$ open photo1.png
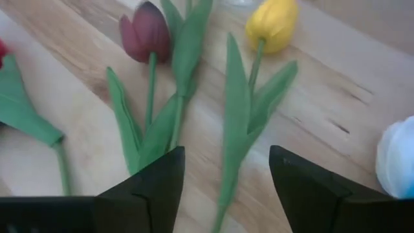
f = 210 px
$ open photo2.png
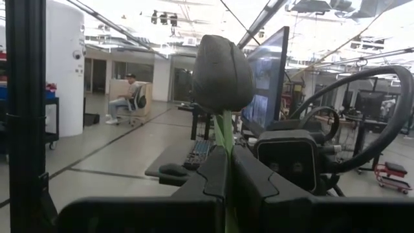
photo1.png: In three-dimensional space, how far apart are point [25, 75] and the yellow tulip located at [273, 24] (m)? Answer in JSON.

{"result_m": 0.20}

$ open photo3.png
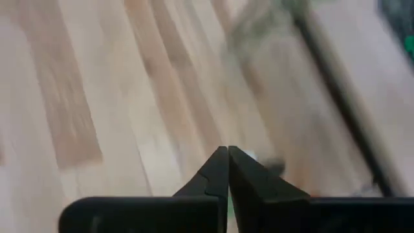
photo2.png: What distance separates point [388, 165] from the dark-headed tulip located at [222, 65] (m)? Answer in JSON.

{"result_m": 4.44}

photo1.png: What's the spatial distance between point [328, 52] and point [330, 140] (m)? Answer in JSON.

{"result_m": 0.07}

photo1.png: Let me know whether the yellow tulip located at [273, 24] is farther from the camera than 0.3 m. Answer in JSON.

{"result": false}

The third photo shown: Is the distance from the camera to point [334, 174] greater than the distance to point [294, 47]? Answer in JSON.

{"result": false}

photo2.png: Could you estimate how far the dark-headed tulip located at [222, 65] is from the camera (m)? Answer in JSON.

{"result_m": 0.11}

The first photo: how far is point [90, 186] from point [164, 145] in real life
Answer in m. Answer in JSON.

{"result_m": 0.06}

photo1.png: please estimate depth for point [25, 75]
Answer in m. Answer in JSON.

{"result_m": 0.18}

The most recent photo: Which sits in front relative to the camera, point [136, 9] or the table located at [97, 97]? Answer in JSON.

{"result": "table located at [97, 97]"}

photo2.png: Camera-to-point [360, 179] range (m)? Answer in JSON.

{"result_m": 3.42}

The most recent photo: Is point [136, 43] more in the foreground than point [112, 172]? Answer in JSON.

{"result": false}

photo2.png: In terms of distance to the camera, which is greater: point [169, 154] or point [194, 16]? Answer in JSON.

{"result": "point [194, 16]"}

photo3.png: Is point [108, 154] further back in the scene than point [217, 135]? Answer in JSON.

{"result": false}

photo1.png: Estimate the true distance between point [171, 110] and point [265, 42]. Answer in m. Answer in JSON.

{"result_m": 0.08}

